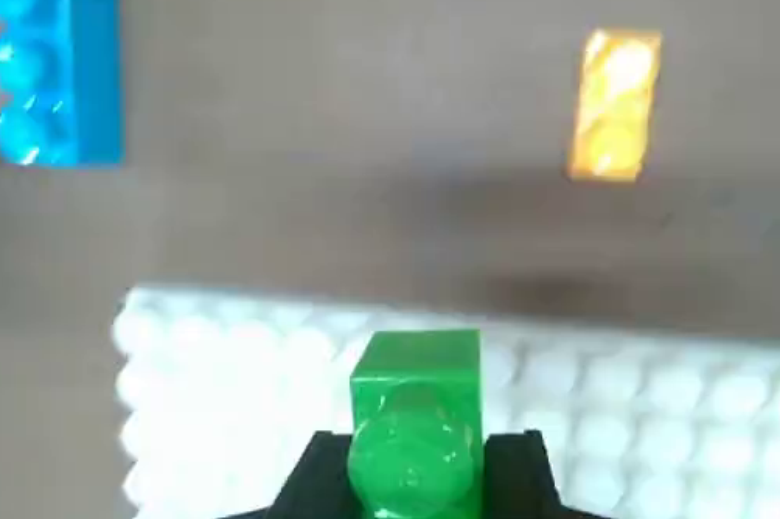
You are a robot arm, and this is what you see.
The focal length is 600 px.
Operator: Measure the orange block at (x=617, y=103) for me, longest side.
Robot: 63 millimeters
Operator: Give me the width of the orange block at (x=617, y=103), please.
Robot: 33 millimeters
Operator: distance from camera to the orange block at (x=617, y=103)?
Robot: 260 millimeters
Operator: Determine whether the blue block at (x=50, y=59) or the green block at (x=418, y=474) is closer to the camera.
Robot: the green block
